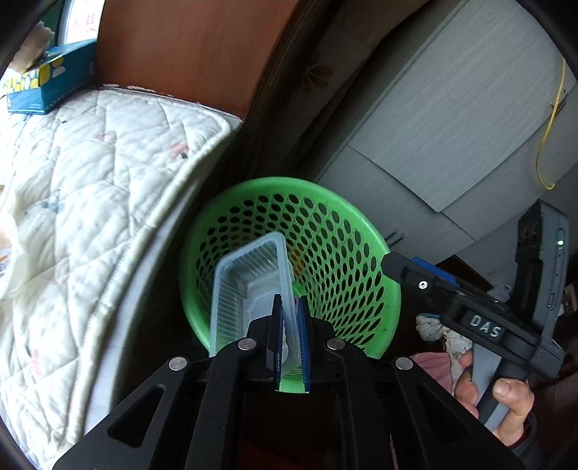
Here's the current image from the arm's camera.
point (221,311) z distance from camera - 16.3 centimetres
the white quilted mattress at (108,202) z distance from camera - 13.6 centimetres
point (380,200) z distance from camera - 61.4 centimetres
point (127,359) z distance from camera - 11.0 centimetres
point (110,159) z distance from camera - 15.2 centimetres
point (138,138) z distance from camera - 17.5 centimetres
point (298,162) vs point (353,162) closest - point (353,162)
